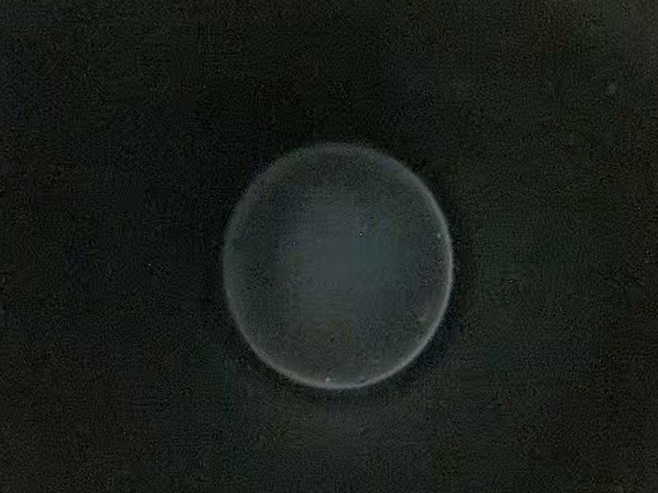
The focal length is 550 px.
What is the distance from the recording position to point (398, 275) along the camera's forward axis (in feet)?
0.492

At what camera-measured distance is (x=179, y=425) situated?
0.098 metres

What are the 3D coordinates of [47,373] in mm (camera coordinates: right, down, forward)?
(-37, 16, 76)

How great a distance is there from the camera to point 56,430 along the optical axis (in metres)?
0.072

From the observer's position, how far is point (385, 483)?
0.101 m

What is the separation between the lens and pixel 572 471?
7.4cm

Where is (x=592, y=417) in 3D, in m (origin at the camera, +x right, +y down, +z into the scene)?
(0.039, 0.024, 0.077)

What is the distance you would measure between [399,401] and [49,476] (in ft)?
0.275

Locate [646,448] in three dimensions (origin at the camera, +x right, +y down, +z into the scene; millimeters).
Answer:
(40, 24, 64)

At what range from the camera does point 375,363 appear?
0.149 meters

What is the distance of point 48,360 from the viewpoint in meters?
0.077

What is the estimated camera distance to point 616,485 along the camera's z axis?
65mm

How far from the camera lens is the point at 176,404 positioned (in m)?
0.102
